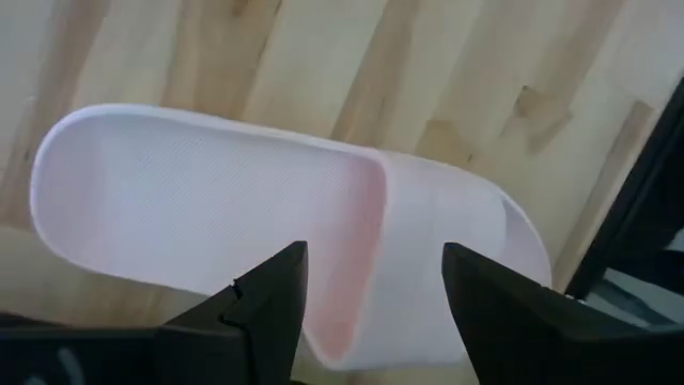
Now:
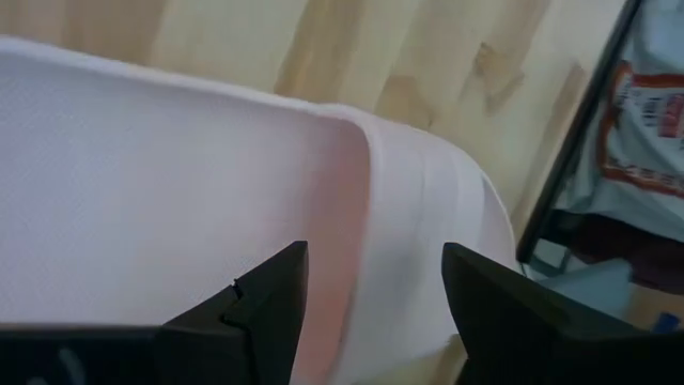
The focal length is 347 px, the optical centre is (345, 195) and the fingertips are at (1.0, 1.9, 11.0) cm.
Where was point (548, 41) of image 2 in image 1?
[601, 81]
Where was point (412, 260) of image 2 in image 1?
[424, 268]
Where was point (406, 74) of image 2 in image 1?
[445, 119]
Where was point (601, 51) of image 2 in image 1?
[672, 87]
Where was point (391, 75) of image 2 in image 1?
[431, 120]
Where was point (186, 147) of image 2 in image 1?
[261, 177]
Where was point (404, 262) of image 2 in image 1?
[417, 269]
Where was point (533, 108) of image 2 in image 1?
[586, 145]
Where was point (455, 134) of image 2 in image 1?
[496, 168]
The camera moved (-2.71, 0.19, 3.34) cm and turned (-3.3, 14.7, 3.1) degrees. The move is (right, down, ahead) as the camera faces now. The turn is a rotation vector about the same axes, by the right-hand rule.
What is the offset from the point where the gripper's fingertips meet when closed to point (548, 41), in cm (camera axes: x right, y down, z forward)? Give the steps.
Match in image 1: (601, 81)
Lens distortion: small
Corrected for the turn = (601, 81) rotated by (3.3, -14.7, -3.1) degrees = (481, 65)
Shift in x = 481 - 548 = -67 px
Pixels from centre = 481 - 345 = 136 px
Depth = (focal length * move right - pixels from centre * move ahead) / shift = (347 * (-2.71) - 136 * 3.34) / (-67) = (-940.37 - 454.24) / (-67) = -1394.61 / (-67) = 20.8 cm
Right of the camera: about 12.4 cm
Down from the camera: about -9.3 cm
Offset = (right, down, depth) - fingertips = (12.4, -9.3, 20.8) - (1.0, 1.9, 11.0) = (11.4, -11.2, 9.8) cm
Between the fingers? no
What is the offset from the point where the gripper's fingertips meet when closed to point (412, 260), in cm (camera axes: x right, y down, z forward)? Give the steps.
Match in image 1: (424, 268)
Lens distortion: small
Corrected for the turn = (424, 268) rotated by (3.3, -14.7, -3.1) degrees = (336, 244)
Shift in x = 336 - 412 = -76 px
Pixels from centre = 336 - 345 = -9 px
Depth = (focal length * move right - pixels from centre * move ahead) / shift = (347 * (-2.71) - (-9) * 3.34) / (-76) = (-940.37 - (-30.06)) / (-76) = -910.31 / (-76) = 12.0 cm
Right of the camera = (x - centre x) * depth / focal length = (412 - 345) * 12.0 / 347 = 2.3 cm
Down from the camera = (y - centre y) * depth / focal length = (260 - 195) * 12.0 / 347 = 2.2 cm
Offset = (right, down, depth) - fingertips = (2.3, 2.2, 12.0) - (1.0, 1.9, 11.0) = (1.3, 0.3, 1.0) cm
Between the fingers? maybe
